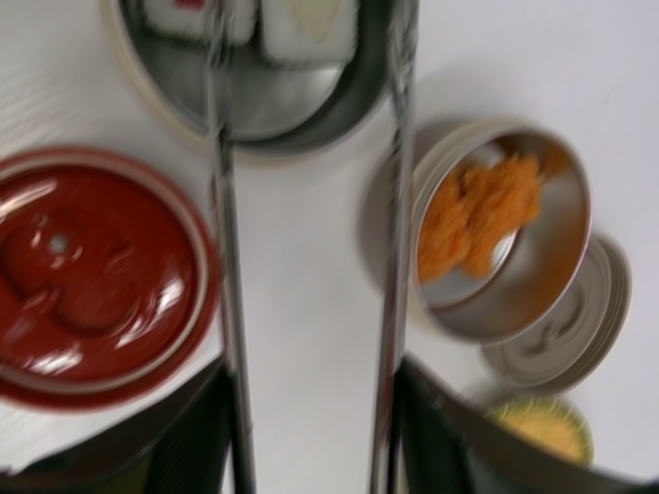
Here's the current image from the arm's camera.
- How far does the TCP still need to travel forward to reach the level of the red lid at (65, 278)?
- Around 6.7 centimeters.
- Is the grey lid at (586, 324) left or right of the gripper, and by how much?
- Right: 19.1 centimeters.
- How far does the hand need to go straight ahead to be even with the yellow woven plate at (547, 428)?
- Around 8.0 centimeters.
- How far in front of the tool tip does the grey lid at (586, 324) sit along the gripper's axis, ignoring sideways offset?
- Around 13.2 centimeters.
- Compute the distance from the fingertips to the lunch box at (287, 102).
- Around 13.7 centimeters.
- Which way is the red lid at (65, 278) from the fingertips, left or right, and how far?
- Left: 11.0 centimeters.
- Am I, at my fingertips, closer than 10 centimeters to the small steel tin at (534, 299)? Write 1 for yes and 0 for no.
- 0
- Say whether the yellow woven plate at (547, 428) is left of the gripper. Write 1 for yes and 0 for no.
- 0
